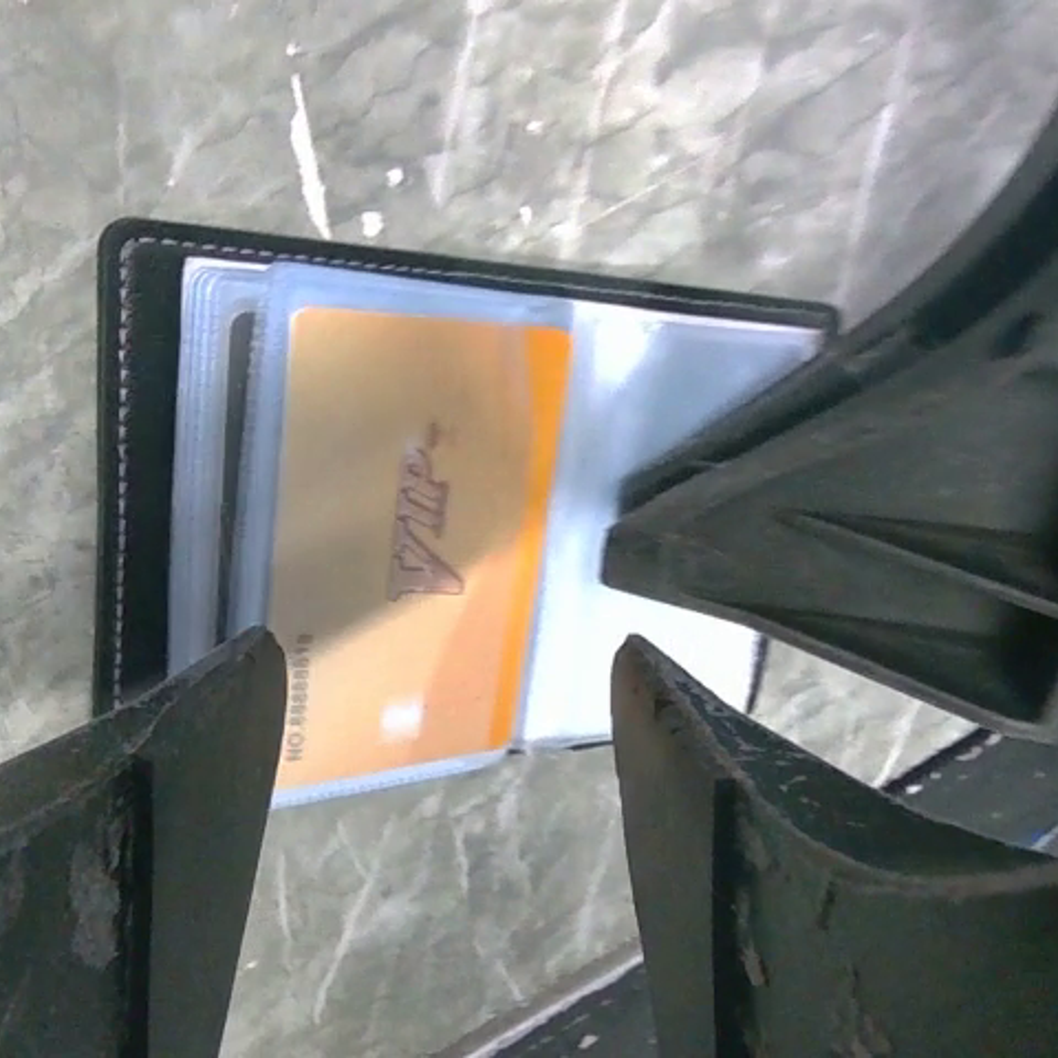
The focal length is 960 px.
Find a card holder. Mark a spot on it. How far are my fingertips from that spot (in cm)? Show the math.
Where the fingertips would meet: at (443, 646), depth ~ 14.9 cm
Card holder: at (234, 307), depth ~ 15.0 cm
Ahead = object depth - fingertip depth = 15.0 - 14.9 = 0.1 cm
Right of the fingertips ~ -3.3 cm
Down from the fingertips ~ -5.3 cm
Total distance = sqrt(ahead**2 + right**2 + down**2) = sqrt(0.1**2 + (-3.3)**2 + (-5.3)**2) = 6.2 cm
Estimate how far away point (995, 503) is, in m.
0.154
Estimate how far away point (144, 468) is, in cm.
15.4
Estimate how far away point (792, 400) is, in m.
0.176
